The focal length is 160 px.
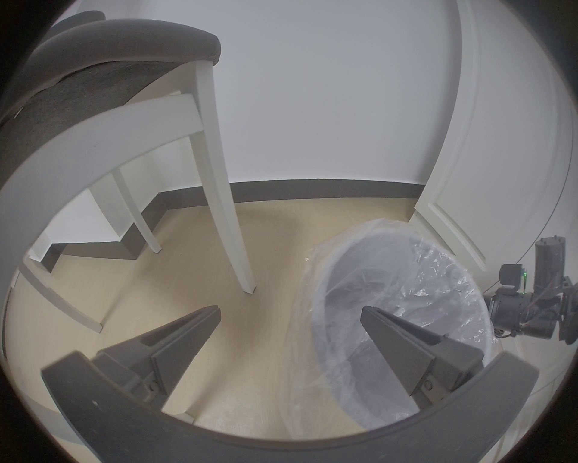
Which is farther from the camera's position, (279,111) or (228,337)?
(279,111)

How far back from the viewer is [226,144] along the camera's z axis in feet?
1.579

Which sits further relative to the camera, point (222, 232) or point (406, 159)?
point (406, 159)

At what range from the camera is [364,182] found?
0.649 metres

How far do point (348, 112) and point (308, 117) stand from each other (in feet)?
0.481

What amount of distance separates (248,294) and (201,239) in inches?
10.58

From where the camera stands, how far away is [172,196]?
56.6 cm

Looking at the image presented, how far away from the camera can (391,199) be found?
28.13 inches

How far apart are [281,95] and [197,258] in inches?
22.59

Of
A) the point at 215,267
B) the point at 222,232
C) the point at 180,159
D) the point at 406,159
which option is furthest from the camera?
the point at 406,159

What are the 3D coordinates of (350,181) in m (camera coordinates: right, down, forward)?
(0.274, -0.222, 0.638)

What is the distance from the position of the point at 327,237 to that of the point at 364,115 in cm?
47.4

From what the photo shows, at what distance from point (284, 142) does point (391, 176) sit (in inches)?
20.97

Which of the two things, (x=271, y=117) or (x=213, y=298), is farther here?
(x=271, y=117)

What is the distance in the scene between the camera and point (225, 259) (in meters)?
0.436

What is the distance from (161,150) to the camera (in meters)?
0.436

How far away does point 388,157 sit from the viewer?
0.574 m

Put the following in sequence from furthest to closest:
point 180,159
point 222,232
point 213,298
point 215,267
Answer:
point 180,159 > point 215,267 > point 213,298 > point 222,232

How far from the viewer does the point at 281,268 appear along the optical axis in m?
0.421

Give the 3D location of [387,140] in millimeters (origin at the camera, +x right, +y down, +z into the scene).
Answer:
(410, -376, 520)

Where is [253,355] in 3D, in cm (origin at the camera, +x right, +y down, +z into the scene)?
(-7.3, 25.4, 26.2)

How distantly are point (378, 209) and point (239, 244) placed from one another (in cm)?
63.5

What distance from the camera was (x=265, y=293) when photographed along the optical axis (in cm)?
36.7
